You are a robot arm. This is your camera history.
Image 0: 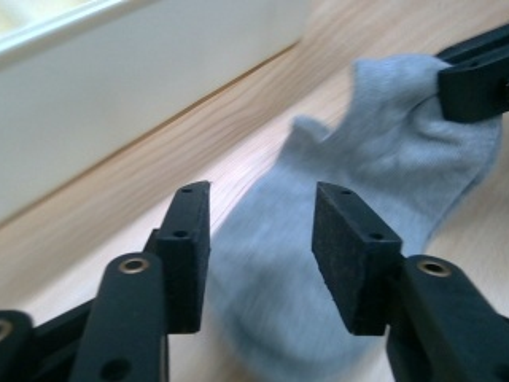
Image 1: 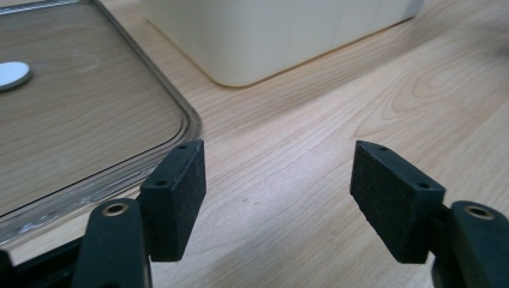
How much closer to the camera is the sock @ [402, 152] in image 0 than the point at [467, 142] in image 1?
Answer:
0.9 inches
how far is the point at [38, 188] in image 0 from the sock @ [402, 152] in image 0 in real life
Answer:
roughly 6.5 inches
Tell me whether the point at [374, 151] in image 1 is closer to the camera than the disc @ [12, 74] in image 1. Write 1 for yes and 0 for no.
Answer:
1
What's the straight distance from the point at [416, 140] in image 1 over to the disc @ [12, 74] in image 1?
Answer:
roughly 12.0 inches
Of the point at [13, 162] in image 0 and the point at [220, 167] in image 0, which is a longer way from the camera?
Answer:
the point at [220, 167] in image 0
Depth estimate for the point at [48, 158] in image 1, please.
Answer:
roughly 6.1 inches
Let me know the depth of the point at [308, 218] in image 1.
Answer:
roughly 5.3 inches
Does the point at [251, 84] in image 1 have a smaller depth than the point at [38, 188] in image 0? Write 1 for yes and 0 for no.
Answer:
0
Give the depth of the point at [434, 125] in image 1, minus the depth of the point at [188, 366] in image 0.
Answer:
2.3 inches
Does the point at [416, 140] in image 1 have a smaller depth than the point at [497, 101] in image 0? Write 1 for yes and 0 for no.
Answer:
0
